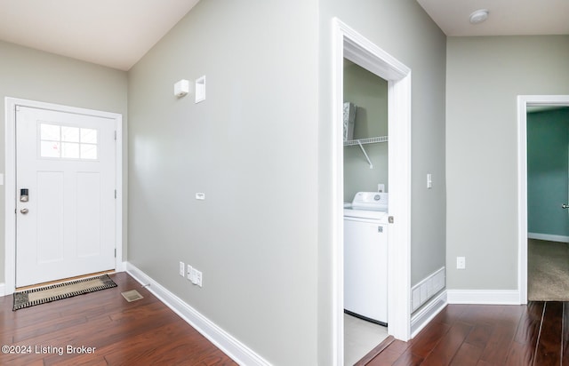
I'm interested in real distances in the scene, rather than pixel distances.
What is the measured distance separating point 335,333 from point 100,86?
12.3ft

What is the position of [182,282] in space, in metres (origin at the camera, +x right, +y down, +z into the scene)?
(-0.90, 0.88, 2.56)

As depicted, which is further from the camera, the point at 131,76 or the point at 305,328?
the point at 131,76

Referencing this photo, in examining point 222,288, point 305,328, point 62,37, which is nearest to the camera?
point 305,328

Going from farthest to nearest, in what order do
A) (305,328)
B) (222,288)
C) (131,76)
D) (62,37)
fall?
(131,76) > (62,37) > (222,288) > (305,328)

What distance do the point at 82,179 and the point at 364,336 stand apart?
3.44 metres

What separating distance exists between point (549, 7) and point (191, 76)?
115 inches

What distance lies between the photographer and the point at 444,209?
9.05 feet

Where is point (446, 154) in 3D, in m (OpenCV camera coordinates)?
(1.57, -0.28, 2.81)

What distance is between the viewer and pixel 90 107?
3.46 metres

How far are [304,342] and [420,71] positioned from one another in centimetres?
218

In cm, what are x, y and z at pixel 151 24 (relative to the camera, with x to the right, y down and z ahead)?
(-121, -145, 265)

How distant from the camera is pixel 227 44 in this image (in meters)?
2.03

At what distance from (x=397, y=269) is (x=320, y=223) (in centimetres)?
102

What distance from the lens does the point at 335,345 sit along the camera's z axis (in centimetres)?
156

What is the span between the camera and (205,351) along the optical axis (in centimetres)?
199

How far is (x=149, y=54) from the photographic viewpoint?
10.4ft

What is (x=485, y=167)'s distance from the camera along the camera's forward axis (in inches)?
109

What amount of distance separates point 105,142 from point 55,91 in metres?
0.72

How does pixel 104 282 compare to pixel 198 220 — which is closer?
pixel 198 220

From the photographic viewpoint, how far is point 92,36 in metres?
2.85

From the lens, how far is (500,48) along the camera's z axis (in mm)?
2771

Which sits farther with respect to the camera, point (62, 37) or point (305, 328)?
point (62, 37)
